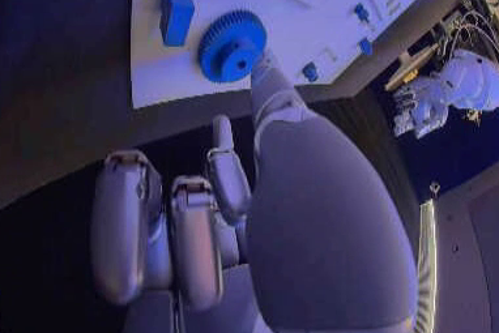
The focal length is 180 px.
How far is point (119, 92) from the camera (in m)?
0.108
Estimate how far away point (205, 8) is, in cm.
9.5
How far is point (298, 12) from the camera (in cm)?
14.2
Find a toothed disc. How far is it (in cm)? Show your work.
Pixel: (231, 45)
Edges: (209, 80), (252, 15)
Apparent size = √((252 − 209)² + (80 − 15)²) = 78 px
Physical size ≈ 5.6 cm
Depth = focal length × physical size / apparent size = 180 × 5.6 / 78 = 12.9 cm
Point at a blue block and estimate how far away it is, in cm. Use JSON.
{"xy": [178, 11], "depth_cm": 6.4}
